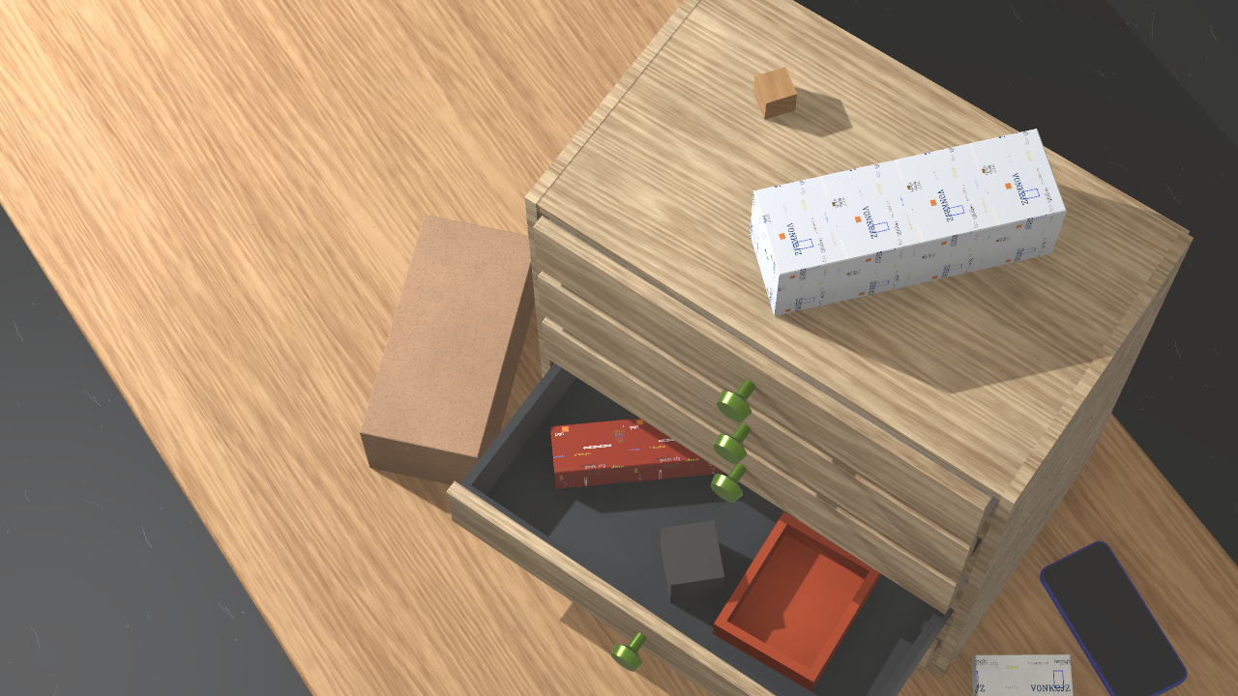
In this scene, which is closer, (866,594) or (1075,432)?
(1075,432)

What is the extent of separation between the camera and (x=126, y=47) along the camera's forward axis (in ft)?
7.755

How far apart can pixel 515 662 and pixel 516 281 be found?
344mm

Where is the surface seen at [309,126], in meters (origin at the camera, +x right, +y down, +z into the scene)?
(-0.304, -0.218, 2.325)

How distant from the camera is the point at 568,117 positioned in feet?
7.633

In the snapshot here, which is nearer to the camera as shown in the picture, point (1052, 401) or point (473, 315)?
point (1052, 401)

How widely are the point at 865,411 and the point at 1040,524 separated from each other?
428 millimetres

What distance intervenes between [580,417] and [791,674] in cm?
29.8

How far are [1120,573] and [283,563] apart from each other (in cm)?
75.1

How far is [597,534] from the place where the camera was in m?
2.044

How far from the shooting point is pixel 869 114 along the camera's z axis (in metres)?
1.820

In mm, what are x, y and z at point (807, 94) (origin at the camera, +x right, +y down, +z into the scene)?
(145, -196, 1827)

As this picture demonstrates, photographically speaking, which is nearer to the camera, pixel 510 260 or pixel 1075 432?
pixel 1075 432

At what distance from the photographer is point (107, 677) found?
2993 mm

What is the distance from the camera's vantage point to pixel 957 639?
198.9 cm

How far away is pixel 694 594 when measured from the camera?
2007 mm

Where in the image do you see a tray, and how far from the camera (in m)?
(796, 601), 2.015 m

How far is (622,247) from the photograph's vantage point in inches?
69.88
